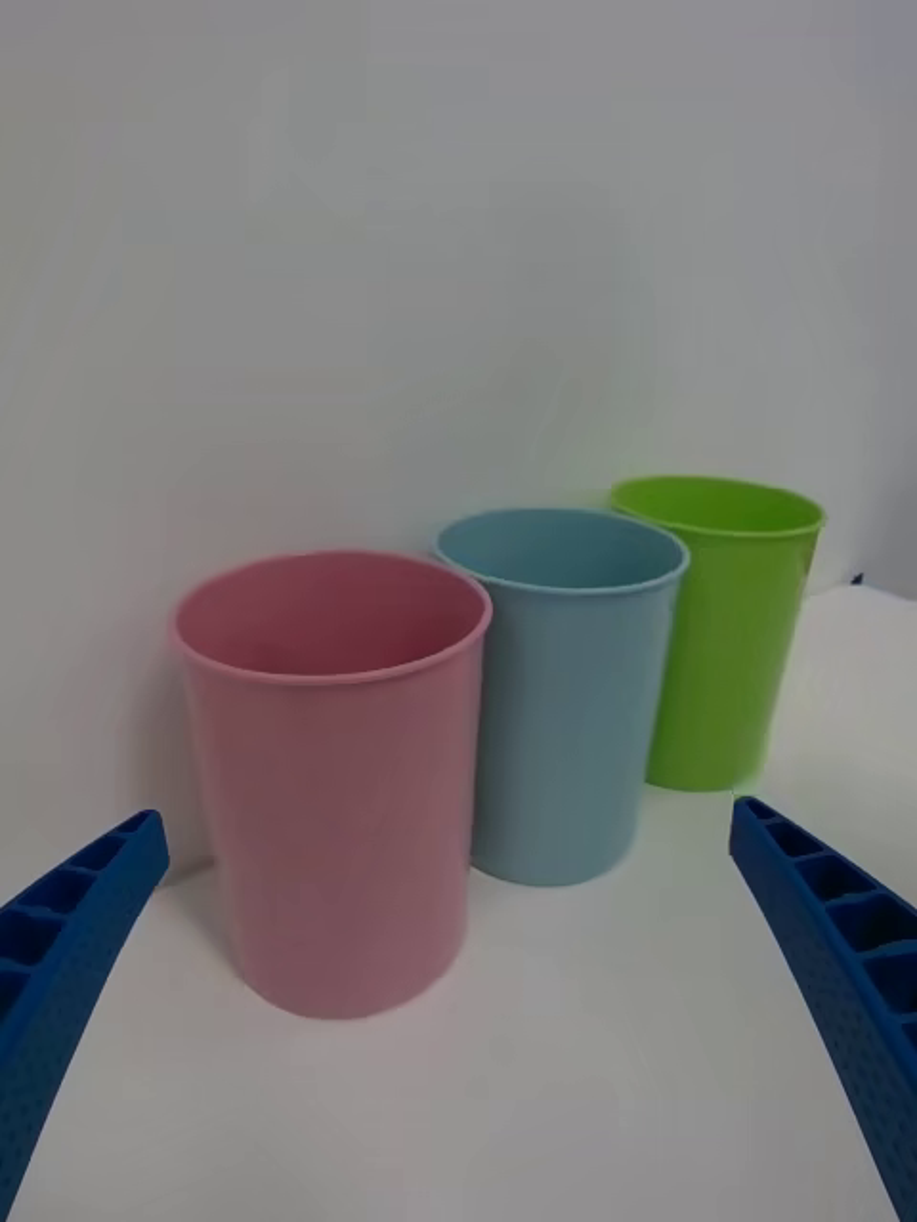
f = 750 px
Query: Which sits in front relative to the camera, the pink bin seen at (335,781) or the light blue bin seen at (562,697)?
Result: the pink bin
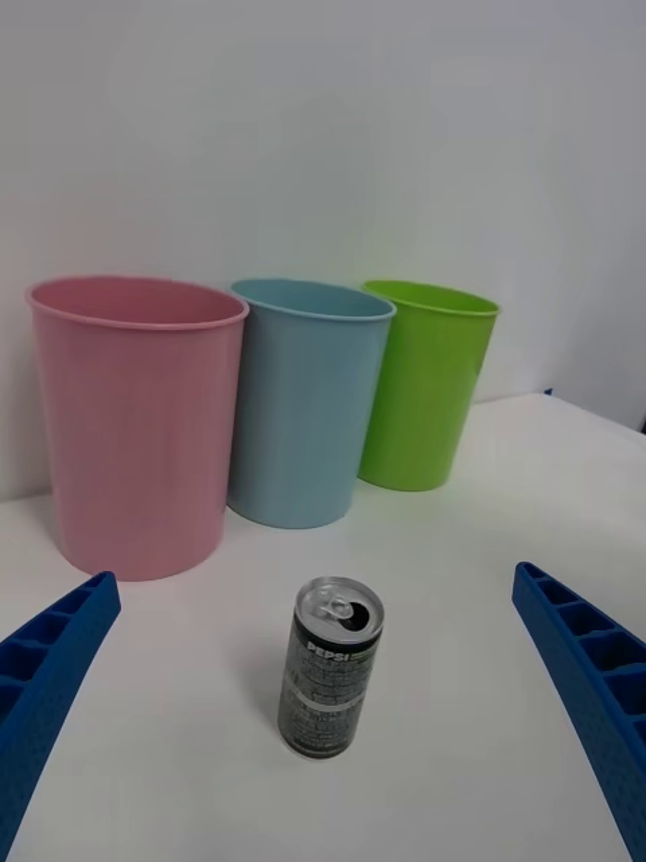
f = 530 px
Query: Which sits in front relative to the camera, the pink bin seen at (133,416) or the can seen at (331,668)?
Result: the can
